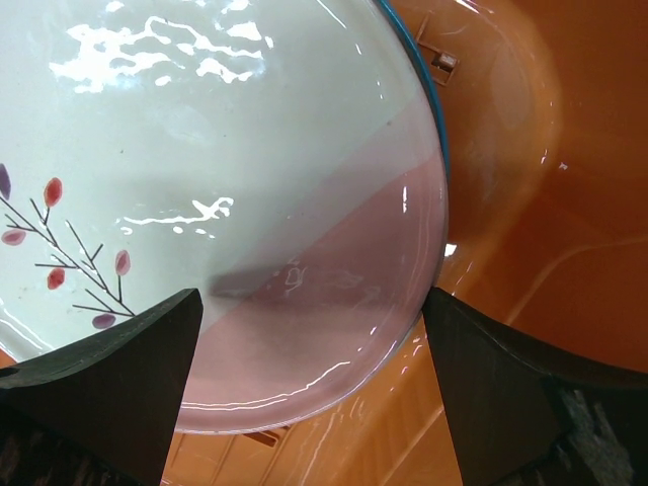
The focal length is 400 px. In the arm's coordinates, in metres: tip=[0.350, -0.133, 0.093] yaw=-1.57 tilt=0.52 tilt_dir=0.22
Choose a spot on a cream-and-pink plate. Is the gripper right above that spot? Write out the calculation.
Cream-and-pink plate: pixel (239, 151)
Spot straight below the gripper: (310, 297)
Offset right in the image ~ -0.021 m
Offset up in the image ~ 0.054 m
Image right, in the arm's axes = (cos(yaw), sin(yaw)) = (cos(-1.57), sin(-1.57)) = (0.001, -1.000)
Image up, in the arm's axes = (-sin(yaw), cos(yaw)) = (1.000, 0.001)
Move = offset right * image right + offset up * image up = -0.021 * (0.001, -1.000) + 0.054 * (1.000, 0.001) = (0.054, 0.021) m
Target = tip + move = (0.350, -0.133) + (0.054, 0.021) = (0.404, -0.112) m
Distance to move = sqrt(0.054**2 + 0.021**2) = 0.058 m
Lined up (within 0.02 m)? 0.058 >= 0.02, so no
